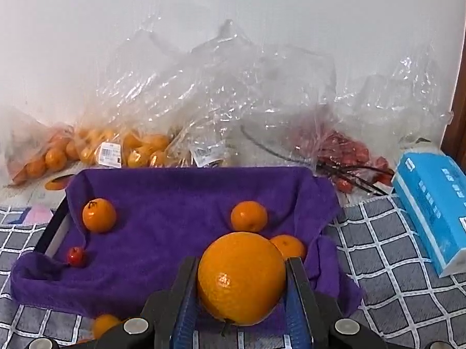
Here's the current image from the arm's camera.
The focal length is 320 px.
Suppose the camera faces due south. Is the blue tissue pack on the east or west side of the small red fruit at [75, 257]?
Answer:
West
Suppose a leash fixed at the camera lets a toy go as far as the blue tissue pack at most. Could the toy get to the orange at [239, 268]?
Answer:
Yes
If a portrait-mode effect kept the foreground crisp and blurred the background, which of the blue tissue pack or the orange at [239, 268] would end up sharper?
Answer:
The orange
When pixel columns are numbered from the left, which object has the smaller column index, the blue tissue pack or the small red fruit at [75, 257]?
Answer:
The small red fruit
